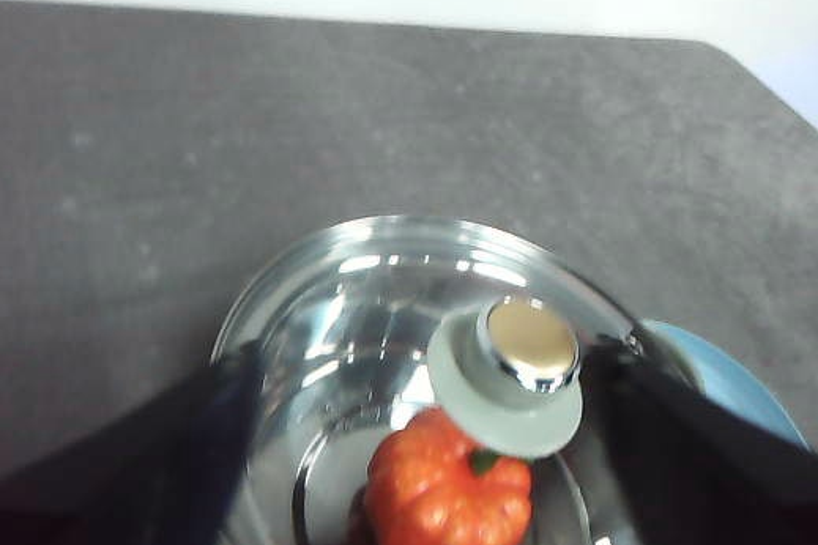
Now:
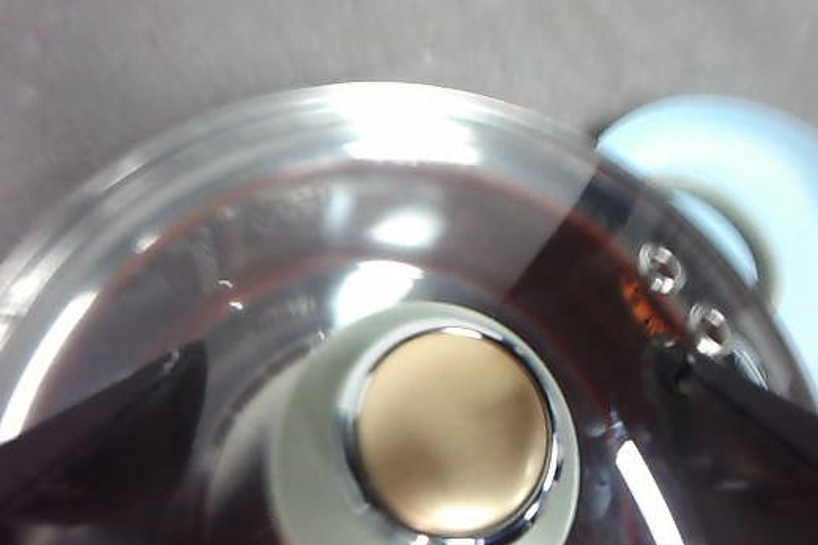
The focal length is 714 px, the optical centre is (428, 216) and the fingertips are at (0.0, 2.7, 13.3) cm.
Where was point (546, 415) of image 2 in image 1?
[573, 342]
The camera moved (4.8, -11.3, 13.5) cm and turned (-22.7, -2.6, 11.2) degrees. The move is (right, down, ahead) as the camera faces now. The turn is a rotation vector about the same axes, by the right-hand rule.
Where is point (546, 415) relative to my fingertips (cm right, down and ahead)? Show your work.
In image 1: (573, 342)
Lens distortion: small
Corrected for the turn = (573, 342) rotated by (22.7, 2.6, -11.2) degrees = (604, 22)
Parallax in y = 22 − 415 = -393 px
Pixels from centre = 22 − 216 = -194 px
Depth = (focal length × move down − pixels from centre × move ahead) / parallax = (714 × (-11.3) − (-194) × 13.5) / (-393) = (-8068.2 − (-2619)) / (-393) = -5449.2 / (-393) = 13.9 cm
Right of the camera = (x − centre x) × depth / focal length = (546 − 428) × 13.9 / 714 = 2.3 cm
Down from the camera = (y − centre y) × depth / focal length = (415 − 216) × 13.9 / 714 = 3.9 cm
From the fingertips = (right, down, depth) − fingertips = (2.3, 3.9, 13.9) − (0.0, 2.7, 13.3) = (2.3, 1.2, 0.6) cm
Would the fingertips close on that exact spot? maybe
